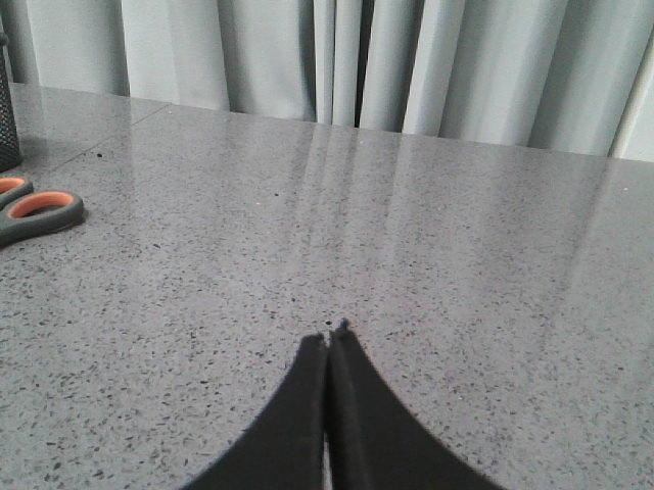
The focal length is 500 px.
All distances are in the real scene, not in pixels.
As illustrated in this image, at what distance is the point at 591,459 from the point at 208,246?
0.235 metres

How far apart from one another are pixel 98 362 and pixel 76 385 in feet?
0.047

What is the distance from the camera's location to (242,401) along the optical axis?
210 millimetres

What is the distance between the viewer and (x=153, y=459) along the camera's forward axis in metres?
0.181

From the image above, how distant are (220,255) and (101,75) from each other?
1.551ft

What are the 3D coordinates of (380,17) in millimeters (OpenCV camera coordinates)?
(61, -266, 619)

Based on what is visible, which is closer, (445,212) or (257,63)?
(445,212)

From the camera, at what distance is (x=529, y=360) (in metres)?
0.252

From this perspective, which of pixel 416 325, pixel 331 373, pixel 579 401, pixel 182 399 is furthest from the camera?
pixel 416 325

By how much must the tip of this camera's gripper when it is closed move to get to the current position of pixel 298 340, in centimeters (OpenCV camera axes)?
(-1.7, 2.1, 13.1)

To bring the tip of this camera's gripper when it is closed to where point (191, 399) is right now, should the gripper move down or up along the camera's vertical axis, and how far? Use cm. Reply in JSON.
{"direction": "down", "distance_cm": 3.6}

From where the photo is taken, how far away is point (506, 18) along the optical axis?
602mm

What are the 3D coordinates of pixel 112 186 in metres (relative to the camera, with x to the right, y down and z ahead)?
(-0.171, -0.038, 0.395)

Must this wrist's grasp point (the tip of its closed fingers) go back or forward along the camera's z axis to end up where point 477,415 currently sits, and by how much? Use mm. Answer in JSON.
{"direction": "forward", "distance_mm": 98}

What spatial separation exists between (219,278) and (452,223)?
197 mm

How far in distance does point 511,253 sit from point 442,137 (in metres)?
0.360

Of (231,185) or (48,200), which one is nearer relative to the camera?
(48,200)

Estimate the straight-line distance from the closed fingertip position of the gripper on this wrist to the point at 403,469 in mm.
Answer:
54

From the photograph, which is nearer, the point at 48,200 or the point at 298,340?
the point at 298,340

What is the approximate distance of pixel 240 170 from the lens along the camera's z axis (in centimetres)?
46.0

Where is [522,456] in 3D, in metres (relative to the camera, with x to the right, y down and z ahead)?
(0.076, 0.088, 0.199)

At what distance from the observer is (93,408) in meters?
0.199

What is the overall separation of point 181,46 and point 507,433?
0.585m

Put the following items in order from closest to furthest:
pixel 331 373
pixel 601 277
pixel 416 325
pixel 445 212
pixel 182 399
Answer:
pixel 331 373 → pixel 182 399 → pixel 416 325 → pixel 601 277 → pixel 445 212

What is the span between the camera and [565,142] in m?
0.655

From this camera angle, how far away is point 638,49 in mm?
590

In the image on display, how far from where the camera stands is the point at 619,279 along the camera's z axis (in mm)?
342
